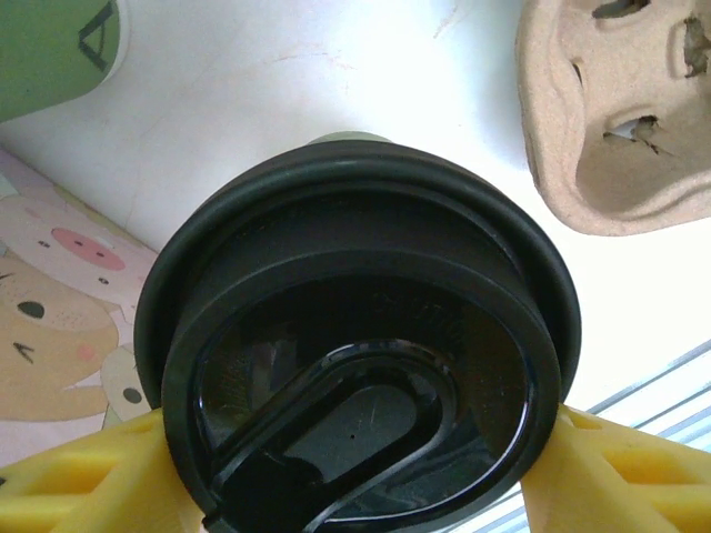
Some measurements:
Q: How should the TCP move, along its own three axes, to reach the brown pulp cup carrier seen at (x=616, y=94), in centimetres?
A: Right 10.3cm, up 5.8cm and forward 12.0cm.
